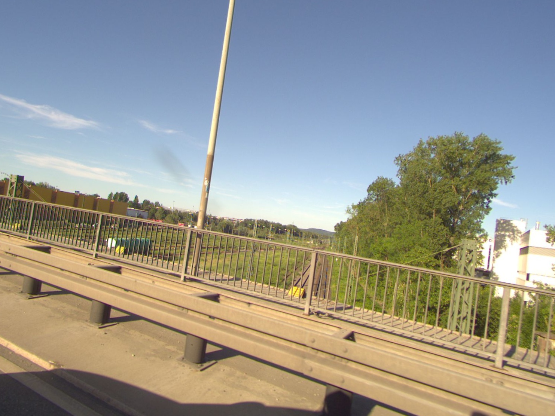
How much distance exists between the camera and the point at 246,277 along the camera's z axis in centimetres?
6358

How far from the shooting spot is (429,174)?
268 feet

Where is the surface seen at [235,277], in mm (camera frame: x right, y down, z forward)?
(-7891, 12409, 67830)

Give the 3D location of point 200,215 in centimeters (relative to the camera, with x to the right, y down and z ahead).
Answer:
(-151, 14, 712)

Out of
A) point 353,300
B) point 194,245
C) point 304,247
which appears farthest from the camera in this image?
point 353,300

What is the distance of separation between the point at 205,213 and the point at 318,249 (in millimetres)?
2612

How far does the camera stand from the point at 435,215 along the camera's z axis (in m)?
80.3

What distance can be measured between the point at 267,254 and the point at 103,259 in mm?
3971

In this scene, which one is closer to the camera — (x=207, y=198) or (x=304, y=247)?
(x=304, y=247)

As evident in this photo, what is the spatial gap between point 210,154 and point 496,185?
8651cm

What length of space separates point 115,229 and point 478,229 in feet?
288

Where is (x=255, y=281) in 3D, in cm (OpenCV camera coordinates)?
(-413, 1291, 6727)

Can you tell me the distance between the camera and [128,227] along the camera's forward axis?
752 cm

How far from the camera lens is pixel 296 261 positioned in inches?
229

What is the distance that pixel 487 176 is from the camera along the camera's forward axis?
79477mm

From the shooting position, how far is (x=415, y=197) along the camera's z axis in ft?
269

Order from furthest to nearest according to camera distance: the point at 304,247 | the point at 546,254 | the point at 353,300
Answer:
the point at 546,254, the point at 353,300, the point at 304,247

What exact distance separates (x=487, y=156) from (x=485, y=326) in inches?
1663

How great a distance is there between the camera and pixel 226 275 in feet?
230

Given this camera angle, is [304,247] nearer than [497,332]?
Yes

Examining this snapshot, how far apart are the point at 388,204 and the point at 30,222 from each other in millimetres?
75758

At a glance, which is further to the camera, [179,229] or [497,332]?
[497,332]

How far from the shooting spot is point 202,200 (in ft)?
23.4
